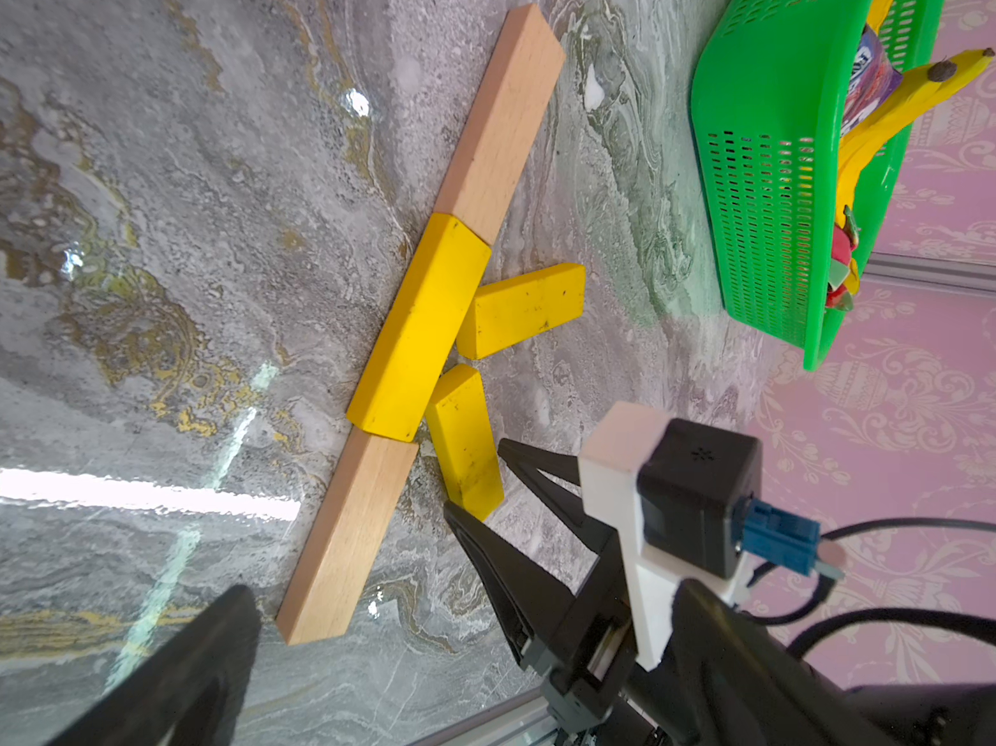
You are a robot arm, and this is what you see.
Tell me the up/down offset of the wood block located at (504,115) relative to the end effector's line of sight in the wrist image.
up 9.2 cm
how far is the yellow block located at (421,328) away from the gripper tips
10.8 cm
How far does the hand need to go straight ahead to be even with the wood block located at (504,115)?
14.3 cm
how much to nudge the hand left or right for the wood block located at (504,115)
right 1.6 cm
